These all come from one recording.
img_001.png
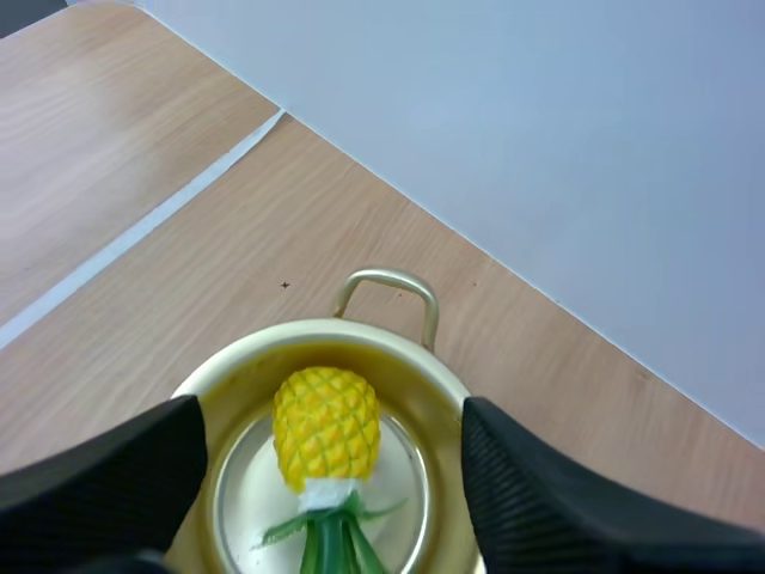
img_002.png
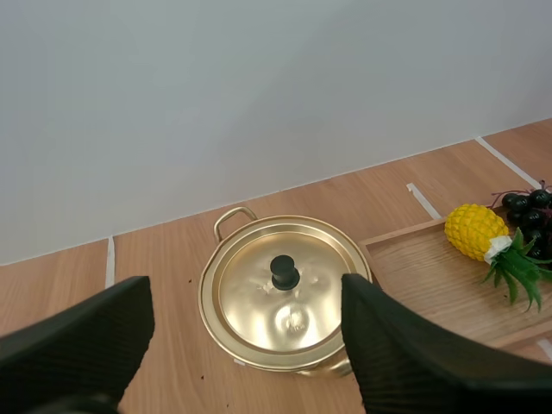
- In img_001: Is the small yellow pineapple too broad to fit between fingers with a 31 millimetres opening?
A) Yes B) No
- A)
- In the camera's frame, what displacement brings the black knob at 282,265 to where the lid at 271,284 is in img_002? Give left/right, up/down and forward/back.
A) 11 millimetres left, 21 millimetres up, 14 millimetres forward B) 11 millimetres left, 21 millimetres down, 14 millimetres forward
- B)
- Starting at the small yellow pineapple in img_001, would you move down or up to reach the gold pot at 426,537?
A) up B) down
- B)
